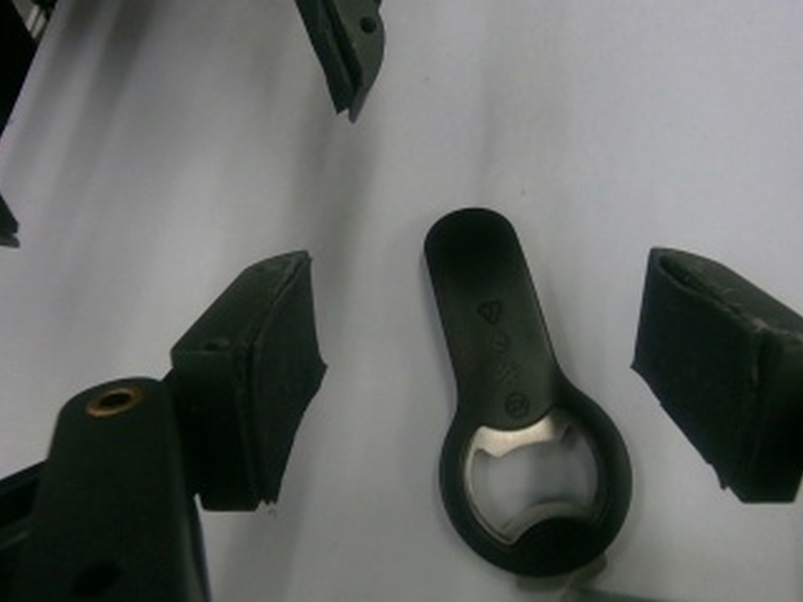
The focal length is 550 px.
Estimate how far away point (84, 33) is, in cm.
20.7
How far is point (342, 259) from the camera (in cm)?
16.5
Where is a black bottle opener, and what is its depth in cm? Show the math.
Pixel: (523, 405)
Edges: (429, 273), (580, 564)
Size in pixels = √((580 - 429)² + (564 - 273)²) = 328 px
Real size ≈ 8.2 cm
Depth = focal length × real size / size in pixels = 550 × 8.2 / 328 = 13.8 cm
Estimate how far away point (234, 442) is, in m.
0.07
